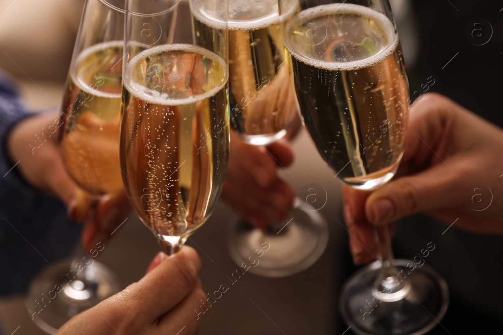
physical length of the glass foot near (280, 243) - 3 inches
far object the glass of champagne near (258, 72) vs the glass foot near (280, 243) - the glass foot
